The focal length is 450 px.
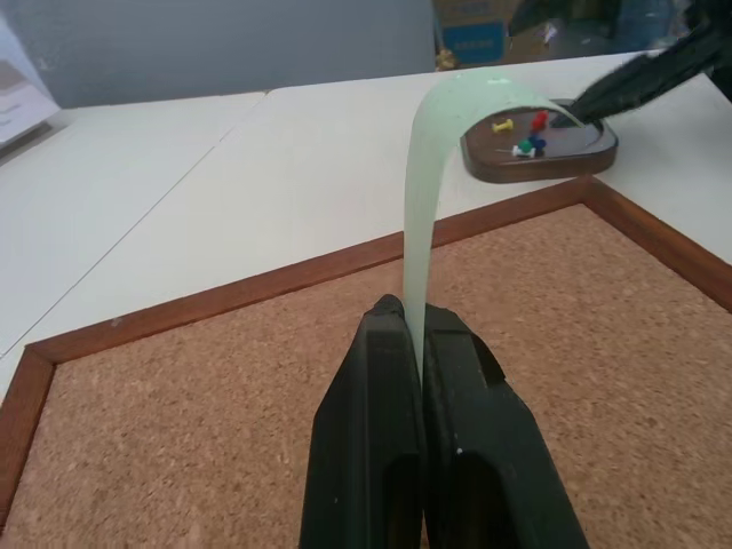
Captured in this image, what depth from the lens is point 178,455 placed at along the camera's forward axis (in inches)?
6.10

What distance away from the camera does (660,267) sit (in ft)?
0.604

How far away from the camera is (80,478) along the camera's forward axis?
15.5cm

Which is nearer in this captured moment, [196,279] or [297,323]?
[297,323]

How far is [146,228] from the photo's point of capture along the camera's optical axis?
307mm

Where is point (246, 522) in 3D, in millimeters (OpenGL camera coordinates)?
(-35, -73, -134)

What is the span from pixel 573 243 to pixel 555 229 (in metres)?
0.013

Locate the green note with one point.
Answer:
(436, 173)

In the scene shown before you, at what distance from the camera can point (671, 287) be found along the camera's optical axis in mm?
175

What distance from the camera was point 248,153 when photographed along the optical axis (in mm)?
377

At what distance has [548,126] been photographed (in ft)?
0.983

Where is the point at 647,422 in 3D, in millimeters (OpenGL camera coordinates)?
(87, -44, -136)

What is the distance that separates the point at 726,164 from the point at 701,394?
171 mm

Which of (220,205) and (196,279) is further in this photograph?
(220,205)

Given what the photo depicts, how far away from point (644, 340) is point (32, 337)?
0.287m

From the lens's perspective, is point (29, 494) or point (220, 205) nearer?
point (29, 494)

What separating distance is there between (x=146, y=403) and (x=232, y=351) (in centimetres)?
3.7

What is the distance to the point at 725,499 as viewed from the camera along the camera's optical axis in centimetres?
11.7
